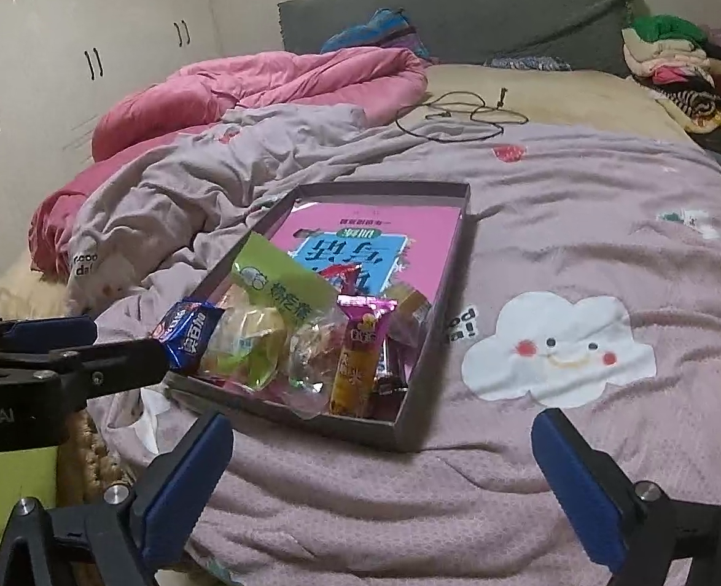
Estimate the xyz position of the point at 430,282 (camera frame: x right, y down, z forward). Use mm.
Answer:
(60, -9, 323)

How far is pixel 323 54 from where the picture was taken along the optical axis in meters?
1.026

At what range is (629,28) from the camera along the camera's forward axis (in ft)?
3.921

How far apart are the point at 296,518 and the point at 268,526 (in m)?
0.021

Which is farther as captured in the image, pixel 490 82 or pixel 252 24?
pixel 252 24

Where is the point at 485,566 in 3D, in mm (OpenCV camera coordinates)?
(63, 142, 150)

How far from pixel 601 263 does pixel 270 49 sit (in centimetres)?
287.1

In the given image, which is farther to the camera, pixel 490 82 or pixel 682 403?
pixel 490 82

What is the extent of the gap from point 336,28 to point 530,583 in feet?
8.417

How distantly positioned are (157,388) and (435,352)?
0.241 meters

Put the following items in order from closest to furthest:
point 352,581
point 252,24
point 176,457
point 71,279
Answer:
1. point 176,457
2. point 352,581
3. point 71,279
4. point 252,24

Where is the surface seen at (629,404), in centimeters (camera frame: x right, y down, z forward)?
(17.4, 7.2, 19.1)

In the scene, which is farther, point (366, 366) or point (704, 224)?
point (704, 224)

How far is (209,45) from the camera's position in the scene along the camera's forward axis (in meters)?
2.347

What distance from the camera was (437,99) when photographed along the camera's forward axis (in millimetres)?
984

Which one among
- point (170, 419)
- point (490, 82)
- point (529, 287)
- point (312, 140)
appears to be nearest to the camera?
point (170, 419)

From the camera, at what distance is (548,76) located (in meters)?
1.259

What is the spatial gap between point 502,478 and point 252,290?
0.192 metres

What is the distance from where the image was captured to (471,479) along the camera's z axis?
19.0 cm

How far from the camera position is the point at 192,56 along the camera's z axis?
2.248m

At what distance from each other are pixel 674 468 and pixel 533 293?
0.176 m

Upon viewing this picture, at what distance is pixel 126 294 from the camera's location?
434 millimetres

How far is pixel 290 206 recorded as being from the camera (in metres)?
0.467
